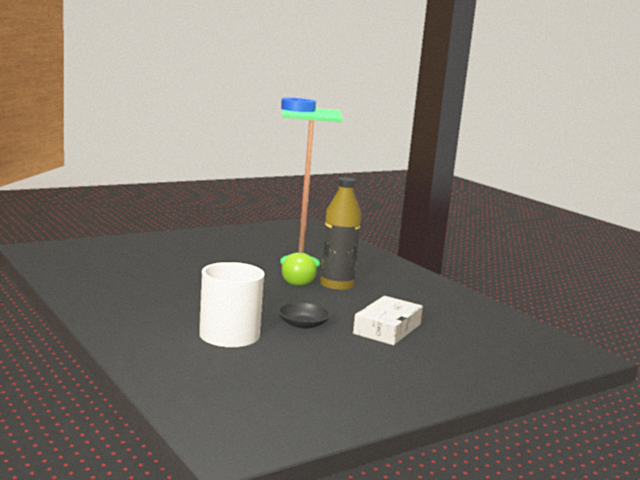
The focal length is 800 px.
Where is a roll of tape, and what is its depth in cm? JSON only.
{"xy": [298, 105], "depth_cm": 146.6}
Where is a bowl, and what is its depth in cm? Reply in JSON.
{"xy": [304, 314], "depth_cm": 130.6}
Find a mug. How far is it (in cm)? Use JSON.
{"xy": [231, 304], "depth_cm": 115.4}
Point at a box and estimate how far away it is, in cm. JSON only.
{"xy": [388, 320], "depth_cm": 123.5}
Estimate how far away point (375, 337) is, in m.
1.24
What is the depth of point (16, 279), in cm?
141.9
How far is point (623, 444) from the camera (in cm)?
280.1
